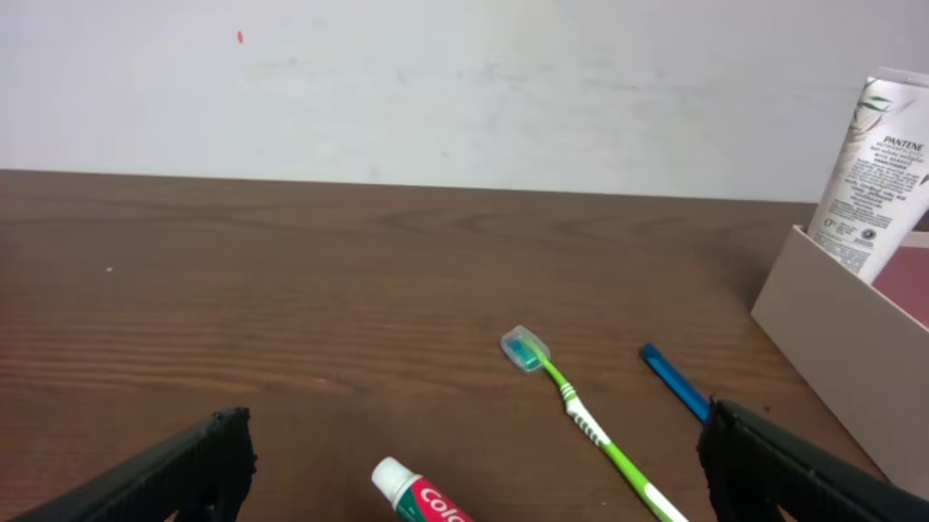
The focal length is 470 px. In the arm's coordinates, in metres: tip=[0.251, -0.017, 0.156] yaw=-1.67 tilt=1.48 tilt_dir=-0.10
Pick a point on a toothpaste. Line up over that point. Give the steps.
Toothpaste: pixel (428, 498)
Spot straight below the gripper: below the image
Error right in the image ~ -0.004 m
Error up in the image ~ 0.074 m
Image right, in the arm's axes = (cos(yaw), sin(yaw)) = (cos(-1.67), sin(-1.67)) = (-0.099, -0.995)
Image up, in the arm's axes = (-sin(yaw), cos(yaw)) = (0.995, -0.099)
Move = error right * image right + error up * image up = -0.004 * (-0.099, -0.995) + 0.074 * (0.995, -0.099) = (0.074, -0.003) m
New position = tip + move = (0.251, -0.017) + (0.074, -0.003) = (0.325, -0.020) m
Distance to move = sqrt(0.074**2 + (-0.003)**2) = 0.074 m
Already lined up (within 0.02 m)? 0.074 >= 0.02, so no
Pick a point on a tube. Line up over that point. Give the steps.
Tube: pixel (876, 183)
Spot straight below the gripper: below the image
Error right in the image ~ 0.284 m
Error up in the image ~ 0.240 m
Image right, in the arm's axes = (cos(yaw), sin(yaw)) = (cos(-1.67), sin(-1.67)) = (-0.099, -0.995)
Image up, in the arm's axes = (-sin(yaw), cos(yaw)) = (0.995, -0.099)
Move = error right * image right + error up * image up = 0.284 * (-0.099, -0.995) + 0.240 * (0.995, -0.099) = (0.211, -0.306) m
New position = tip + move = (0.251, -0.017) + (0.211, -0.306) = (0.462, -0.323) m
Distance to move = sqrt(0.211**2 + (-0.306)**2) = 0.372 m
Already lined up (within 0.02 m)? 0.372 >= 0.02, so no
